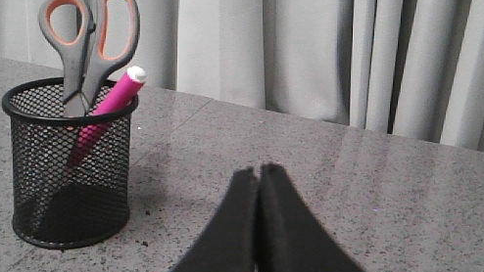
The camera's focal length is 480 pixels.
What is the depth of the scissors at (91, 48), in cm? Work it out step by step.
Actual span ≈ 6.1 cm
Endpoints: (61, 57), (138, 36)
Apparent span = √((138 - 61)² + (57 - 36)²) = 80 px
Distance from the camera = focal length × actual span / apparent span = 480 × 6.1 / 80 = 36.6 cm
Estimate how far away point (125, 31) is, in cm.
67.1
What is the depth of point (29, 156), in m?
0.323
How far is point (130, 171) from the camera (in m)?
0.442
